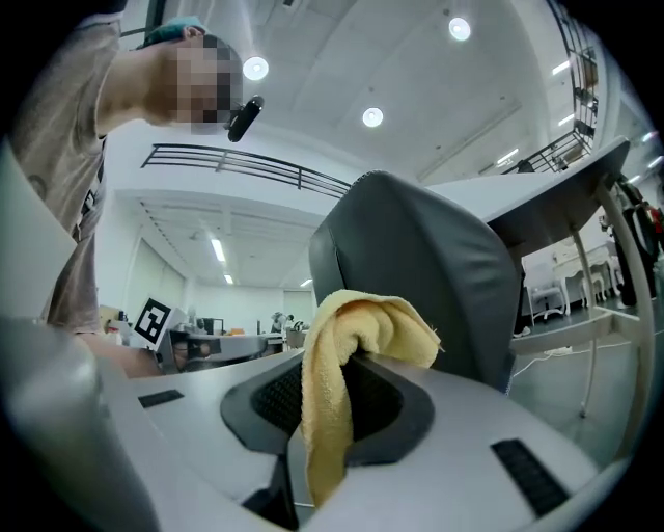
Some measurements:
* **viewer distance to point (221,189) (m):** 1.93
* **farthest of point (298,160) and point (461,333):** point (298,160)
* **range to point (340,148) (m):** 4.06
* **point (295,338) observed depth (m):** 4.59
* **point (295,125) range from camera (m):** 3.18
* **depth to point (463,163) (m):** 4.72
